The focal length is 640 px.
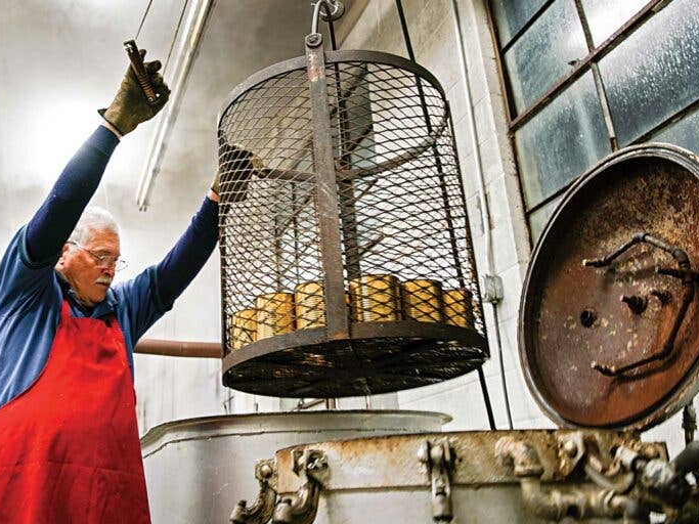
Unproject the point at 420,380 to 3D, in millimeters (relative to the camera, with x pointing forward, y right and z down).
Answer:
(1667, 178, 303)

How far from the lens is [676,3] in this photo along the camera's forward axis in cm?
202

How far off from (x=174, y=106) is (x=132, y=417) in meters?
2.55

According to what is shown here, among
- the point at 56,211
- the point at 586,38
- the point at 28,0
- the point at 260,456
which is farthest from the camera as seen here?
the point at 28,0

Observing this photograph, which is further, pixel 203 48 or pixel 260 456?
pixel 203 48

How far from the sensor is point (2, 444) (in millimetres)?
1417

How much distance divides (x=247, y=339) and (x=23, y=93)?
3.50 metres

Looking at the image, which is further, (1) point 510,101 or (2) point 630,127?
(1) point 510,101

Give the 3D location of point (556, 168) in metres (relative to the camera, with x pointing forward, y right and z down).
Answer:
(2.39, 0.74, -0.34)

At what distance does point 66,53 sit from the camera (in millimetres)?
3771

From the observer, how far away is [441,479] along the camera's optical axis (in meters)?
0.97

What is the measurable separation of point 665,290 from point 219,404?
467cm

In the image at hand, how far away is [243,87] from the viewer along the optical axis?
152cm

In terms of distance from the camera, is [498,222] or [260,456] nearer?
[260,456]

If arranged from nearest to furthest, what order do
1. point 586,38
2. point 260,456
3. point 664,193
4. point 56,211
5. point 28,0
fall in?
point 664,193, point 56,211, point 260,456, point 586,38, point 28,0

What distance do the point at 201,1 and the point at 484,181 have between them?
166 centimetres

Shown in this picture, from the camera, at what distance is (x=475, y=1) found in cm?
284

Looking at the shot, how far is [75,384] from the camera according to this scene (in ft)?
5.08

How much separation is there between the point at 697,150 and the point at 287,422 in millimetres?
1387

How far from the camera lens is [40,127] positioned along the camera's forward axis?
4.31 meters

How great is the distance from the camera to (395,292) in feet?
4.30

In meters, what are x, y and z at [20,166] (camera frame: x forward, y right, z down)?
(4.71, -2.54, -0.74)

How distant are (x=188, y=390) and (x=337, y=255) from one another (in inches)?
201
